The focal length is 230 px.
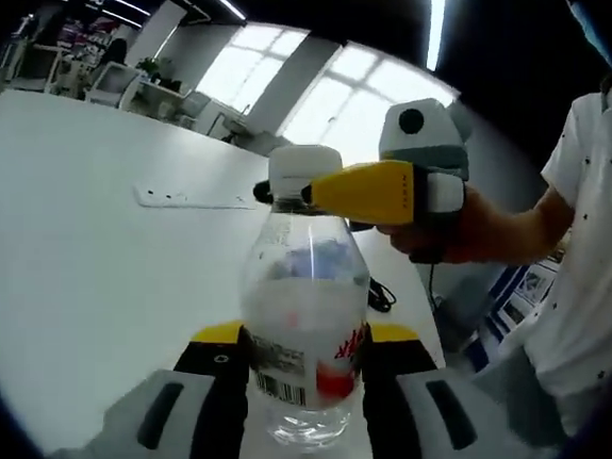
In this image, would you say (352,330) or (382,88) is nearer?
(352,330)

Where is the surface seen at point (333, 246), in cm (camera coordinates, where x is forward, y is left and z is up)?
(8.4, -1.0, -0.6)

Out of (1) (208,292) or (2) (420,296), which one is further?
(2) (420,296)

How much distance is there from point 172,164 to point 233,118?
278.2cm

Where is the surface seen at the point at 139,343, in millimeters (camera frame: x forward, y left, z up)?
(120, 127, -88)

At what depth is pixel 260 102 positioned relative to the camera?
2857 millimetres

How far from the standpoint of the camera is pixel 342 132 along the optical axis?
253.5cm

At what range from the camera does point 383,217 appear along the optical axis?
0.271 feet

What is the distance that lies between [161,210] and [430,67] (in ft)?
9.283

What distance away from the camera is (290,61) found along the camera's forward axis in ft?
8.662

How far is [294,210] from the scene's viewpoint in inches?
3.54

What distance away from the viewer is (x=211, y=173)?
1.757ft

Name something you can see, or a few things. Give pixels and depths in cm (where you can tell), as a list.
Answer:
- clear water bottle (304, 332)
- white cap (301, 168): 8.8 cm
- black cable (381, 295)
- white table (76, 268)
- white shirt (586, 290)
- white power strip (193, 197): 36.9 cm

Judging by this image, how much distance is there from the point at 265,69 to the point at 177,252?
3.721m

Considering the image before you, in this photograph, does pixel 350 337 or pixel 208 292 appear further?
pixel 208 292

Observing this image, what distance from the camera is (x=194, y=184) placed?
1.356 ft

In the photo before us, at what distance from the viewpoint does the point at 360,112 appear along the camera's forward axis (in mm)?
2426

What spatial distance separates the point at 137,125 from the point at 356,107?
2561 millimetres
